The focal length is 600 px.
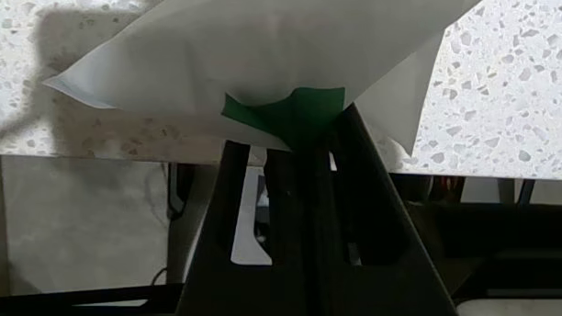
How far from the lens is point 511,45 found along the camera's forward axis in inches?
8.22

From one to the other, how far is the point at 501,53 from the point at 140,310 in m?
0.234

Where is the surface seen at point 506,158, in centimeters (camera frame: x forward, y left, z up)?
(22.9, -8.4, 0.0)

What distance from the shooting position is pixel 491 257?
16.74 inches

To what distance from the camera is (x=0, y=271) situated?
1.242 meters

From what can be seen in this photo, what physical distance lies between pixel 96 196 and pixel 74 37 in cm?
112.5

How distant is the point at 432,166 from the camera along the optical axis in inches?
8.92

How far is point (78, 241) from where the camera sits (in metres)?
1.303

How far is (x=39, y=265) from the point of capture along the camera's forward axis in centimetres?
131.8

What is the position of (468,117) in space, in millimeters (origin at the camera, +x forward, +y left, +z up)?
(219, -67, 15)

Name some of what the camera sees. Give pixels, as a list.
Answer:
- small white sachet (296, 20)

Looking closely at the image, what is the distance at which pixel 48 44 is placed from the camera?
0.619 feet

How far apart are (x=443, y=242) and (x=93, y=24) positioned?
1.072ft

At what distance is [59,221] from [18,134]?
114.9cm

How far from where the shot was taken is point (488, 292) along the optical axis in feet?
1.250
